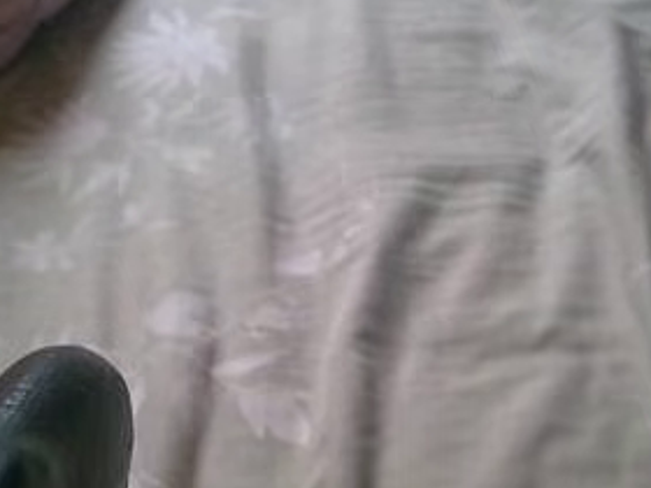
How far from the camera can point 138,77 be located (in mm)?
610

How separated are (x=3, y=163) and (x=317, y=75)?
7.75 inches

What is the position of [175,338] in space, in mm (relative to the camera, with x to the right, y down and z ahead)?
(-73, 47, 449)

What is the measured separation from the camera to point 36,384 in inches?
3.49

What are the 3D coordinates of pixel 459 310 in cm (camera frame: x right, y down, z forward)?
(6.3, 3.2, 44.2)

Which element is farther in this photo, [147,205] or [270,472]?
[147,205]

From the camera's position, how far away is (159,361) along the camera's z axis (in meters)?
0.44

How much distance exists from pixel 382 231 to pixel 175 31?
24.4 centimetres

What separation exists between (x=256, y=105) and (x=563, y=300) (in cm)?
23.3

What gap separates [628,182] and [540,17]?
164mm

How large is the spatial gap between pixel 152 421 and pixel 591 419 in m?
0.19

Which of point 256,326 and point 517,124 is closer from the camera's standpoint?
point 256,326

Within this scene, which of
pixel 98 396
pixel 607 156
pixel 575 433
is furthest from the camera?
pixel 607 156

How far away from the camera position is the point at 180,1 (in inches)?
26.23

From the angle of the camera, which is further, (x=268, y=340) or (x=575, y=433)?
(x=268, y=340)

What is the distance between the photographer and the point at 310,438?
1.305 ft

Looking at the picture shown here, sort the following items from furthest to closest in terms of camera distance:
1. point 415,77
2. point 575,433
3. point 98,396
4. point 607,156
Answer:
point 415,77, point 607,156, point 575,433, point 98,396

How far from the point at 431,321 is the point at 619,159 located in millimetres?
150

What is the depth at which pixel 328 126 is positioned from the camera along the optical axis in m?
0.55

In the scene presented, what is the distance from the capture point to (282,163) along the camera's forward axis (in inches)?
21.02

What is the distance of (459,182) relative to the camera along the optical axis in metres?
0.51

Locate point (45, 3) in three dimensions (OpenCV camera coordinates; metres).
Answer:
(-0.184, -0.155, 0.630)

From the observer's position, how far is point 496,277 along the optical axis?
45.5 cm
